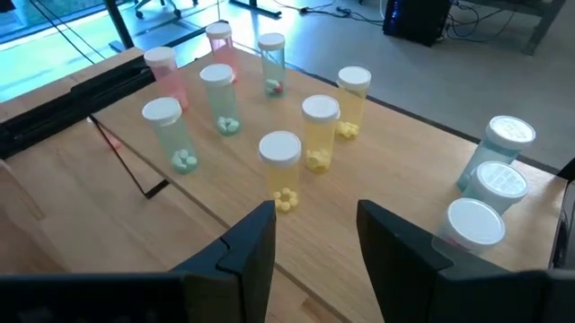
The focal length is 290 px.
What would the coordinates of the pink bottle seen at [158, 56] be in the camera's reference frame (x right, y down, z forward), in cm?
(-12.2, -9.5, 26.3)
